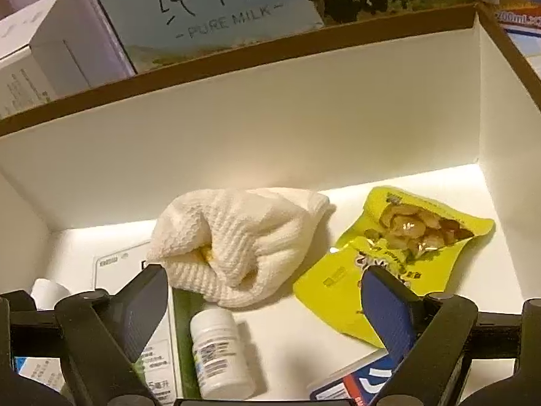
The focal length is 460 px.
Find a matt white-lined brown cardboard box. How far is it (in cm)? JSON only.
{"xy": [427, 103], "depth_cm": 25.2}
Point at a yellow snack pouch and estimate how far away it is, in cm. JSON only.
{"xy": [407, 233], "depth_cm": 24.6}
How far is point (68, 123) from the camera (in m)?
0.273
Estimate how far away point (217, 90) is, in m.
0.255
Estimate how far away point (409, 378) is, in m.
0.064
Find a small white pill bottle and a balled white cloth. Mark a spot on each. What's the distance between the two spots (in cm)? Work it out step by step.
Small white pill bottle: pixel (220, 358), depth ≈ 21.7 cm
Balled white cloth: pixel (226, 244), depth ≈ 24.0 cm
Offset in the image plane ≈ 5.6 cm
Depth offset = 24.0 - 21.7 = 2.3 cm
Total distance = sqrt(offset in the image plane^2 + depth offset^2) = sqrt(5.6^2 + 2.3^2) = 6.1 cm
